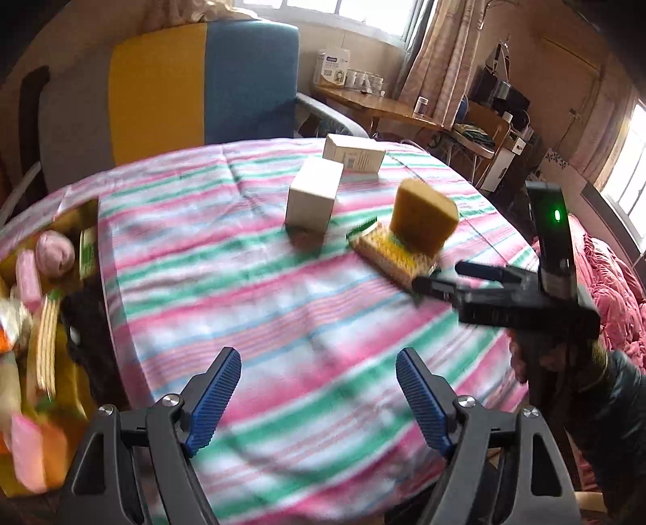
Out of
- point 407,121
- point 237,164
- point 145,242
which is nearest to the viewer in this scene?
point 145,242

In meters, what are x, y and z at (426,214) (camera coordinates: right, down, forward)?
(0.125, -0.078, 0.260)

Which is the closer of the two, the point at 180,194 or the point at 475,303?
the point at 475,303

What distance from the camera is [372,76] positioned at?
1053 mm

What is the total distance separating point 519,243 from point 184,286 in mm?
602

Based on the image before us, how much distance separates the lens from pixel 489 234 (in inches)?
15.15

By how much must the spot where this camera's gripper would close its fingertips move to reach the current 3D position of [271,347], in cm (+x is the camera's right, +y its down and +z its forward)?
(-3.6, 1.8, 6.0)

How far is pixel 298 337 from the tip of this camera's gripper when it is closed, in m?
0.072

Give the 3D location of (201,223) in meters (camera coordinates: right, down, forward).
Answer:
(-0.138, -0.070, 0.266)

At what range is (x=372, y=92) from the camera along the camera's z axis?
3.645ft

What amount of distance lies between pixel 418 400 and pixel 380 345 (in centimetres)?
12.1

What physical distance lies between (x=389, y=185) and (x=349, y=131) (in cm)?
34.2

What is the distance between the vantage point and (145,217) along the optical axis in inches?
10.07

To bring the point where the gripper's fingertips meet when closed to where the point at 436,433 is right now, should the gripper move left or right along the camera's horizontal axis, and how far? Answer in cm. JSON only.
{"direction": "right", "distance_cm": 4.0}

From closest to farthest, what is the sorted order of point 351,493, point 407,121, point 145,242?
point 351,493 → point 145,242 → point 407,121

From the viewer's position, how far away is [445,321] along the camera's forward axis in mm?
235

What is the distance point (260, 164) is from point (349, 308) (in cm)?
28.9

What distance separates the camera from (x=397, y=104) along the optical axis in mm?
1043

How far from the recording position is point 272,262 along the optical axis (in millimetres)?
248

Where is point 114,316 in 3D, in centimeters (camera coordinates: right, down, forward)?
(-18.8, 3.2, 17.1)

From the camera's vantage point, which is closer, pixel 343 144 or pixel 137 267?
pixel 137 267

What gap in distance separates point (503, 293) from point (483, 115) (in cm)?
221.5

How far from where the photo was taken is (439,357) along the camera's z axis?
20.7 centimetres

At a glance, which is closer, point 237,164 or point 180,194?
point 180,194

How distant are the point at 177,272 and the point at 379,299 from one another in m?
0.202

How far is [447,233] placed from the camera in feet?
0.853

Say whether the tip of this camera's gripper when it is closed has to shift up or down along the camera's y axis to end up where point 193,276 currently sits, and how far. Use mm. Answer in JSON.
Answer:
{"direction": "up", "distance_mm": 40}
